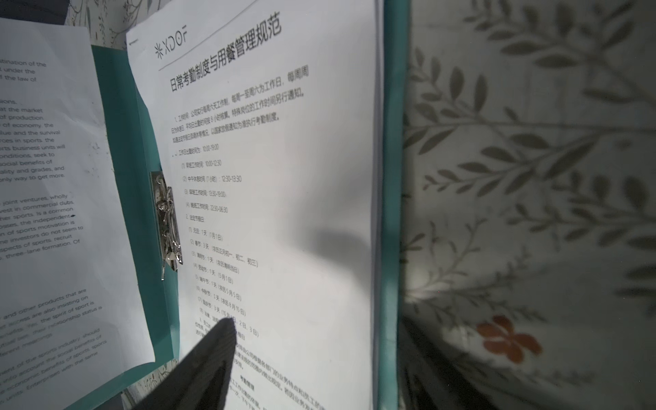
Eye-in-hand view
(1) Give the two-axis move, ignoring depth, that centers the gripper on the sheet at (73, 330).
Solution: 8.1 in left, then 3.7 in down
(2) Which way should I jog the tool to line it up with the metal clip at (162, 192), left or right?
Solution: Left
(3) From the tips of the fingers, how far forward along the approach axis is the metal clip?
Solution: Roughly 5.1 in
